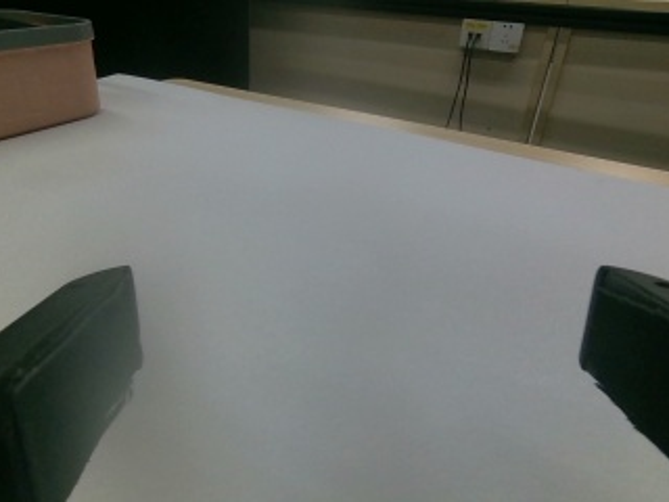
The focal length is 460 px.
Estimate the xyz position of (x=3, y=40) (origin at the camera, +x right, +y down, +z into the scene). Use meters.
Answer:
(-0.281, -0.178, 0.370)

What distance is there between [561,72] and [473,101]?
0.253m

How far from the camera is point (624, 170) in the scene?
45.0 cm

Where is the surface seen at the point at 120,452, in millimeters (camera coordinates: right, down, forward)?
(-76, 72, 158)

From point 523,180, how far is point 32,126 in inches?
17.62

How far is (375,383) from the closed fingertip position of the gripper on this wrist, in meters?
0.093

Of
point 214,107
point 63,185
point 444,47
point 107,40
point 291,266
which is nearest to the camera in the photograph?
point 291,266

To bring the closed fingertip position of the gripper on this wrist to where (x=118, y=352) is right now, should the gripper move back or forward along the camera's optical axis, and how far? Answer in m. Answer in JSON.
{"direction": "back", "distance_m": 0.030}

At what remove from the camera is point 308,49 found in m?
1.598

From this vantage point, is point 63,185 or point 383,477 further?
point 63,185

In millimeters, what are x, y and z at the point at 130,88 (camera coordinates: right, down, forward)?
(-260, -207, 565)

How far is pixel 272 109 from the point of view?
0.505 meters

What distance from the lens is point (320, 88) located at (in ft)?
5.407

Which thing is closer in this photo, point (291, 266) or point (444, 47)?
point (291, 266)

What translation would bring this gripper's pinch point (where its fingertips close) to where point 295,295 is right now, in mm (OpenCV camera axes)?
(-25, 17, 123)

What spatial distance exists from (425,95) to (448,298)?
139.6 cm

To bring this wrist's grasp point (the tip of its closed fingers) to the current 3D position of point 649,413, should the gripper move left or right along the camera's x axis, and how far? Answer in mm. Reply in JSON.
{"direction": "right", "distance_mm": 50}

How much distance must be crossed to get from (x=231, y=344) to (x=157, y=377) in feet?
0.112

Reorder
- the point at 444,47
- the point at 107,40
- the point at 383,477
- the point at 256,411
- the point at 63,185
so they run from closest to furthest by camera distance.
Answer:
the point at 383,477 < the point at 256,411 < the point at 63,185 < the point at 107,40 < the point at 444,47

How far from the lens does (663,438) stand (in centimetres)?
7.8

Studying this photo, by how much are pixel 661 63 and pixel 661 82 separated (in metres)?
0.049

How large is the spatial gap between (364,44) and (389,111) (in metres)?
0.234

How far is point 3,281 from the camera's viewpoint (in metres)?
0.234

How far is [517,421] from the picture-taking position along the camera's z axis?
0.584 feet

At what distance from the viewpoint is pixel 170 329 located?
0.211 m

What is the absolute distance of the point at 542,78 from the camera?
1.350 m

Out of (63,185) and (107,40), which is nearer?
(63,185)
